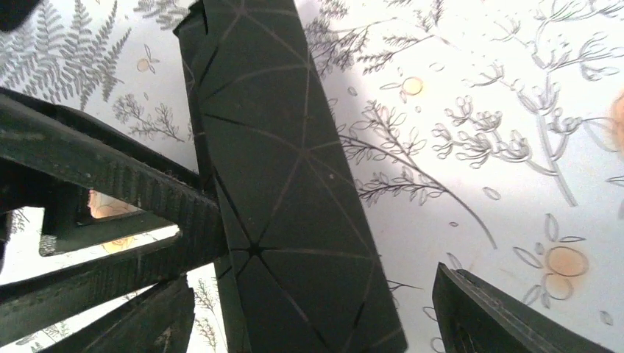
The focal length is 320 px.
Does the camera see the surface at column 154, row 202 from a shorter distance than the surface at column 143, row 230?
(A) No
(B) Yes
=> (B) Yes
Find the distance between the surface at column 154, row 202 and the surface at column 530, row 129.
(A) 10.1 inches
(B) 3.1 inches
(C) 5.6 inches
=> (C) 5.6 inches
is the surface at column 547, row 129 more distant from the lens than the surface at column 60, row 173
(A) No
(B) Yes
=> (B) Yes
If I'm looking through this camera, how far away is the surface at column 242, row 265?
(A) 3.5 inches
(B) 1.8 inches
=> (A) 3.5 inches
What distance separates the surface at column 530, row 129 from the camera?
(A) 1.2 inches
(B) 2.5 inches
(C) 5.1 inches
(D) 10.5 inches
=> (C) 5.1 inches
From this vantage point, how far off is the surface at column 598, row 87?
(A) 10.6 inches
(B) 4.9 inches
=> (B) 4.9 inches
